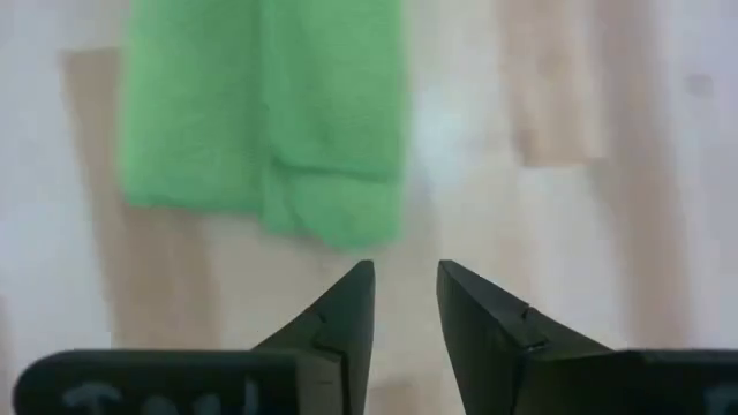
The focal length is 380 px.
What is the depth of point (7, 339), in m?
0.143
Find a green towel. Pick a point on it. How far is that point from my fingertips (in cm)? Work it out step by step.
Where the fingertips would meet: pixel (408, 272), depth ≈ 10.9 cm
Green towel: pixel (262, 127), depth ≈ 15.1 cm
Forward = object depth − fingertip depth = 15.1 − 10.9 = 4.2 cm
Right of the fingertips ≈ -5.4 cm
Down from the fingertips ≈ -5.1 cm
Distance = √(forward² + right² + down²) = √(4.2² + (-5.4)² + (-5.1)²) = 8.5 cm
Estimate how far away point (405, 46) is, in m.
0.161
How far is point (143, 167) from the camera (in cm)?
14.6
